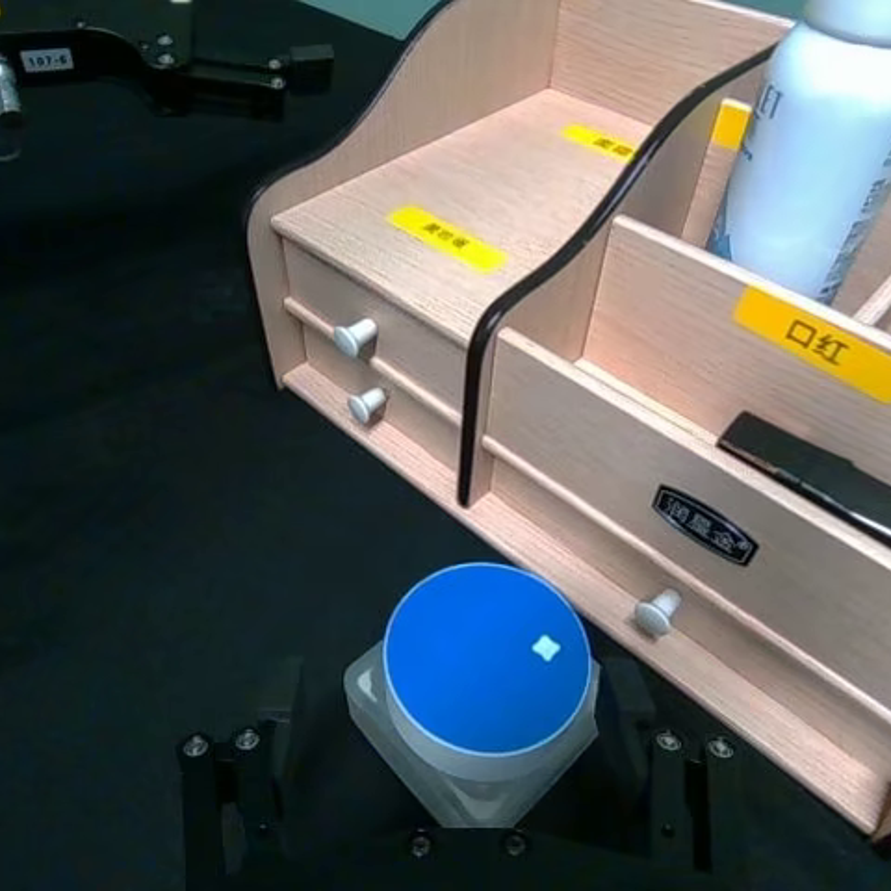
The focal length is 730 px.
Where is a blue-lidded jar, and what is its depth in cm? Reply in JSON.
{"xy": [487, 676], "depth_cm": 18.4}
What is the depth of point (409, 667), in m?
0.186
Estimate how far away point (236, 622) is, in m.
0.254
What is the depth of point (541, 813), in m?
0.218
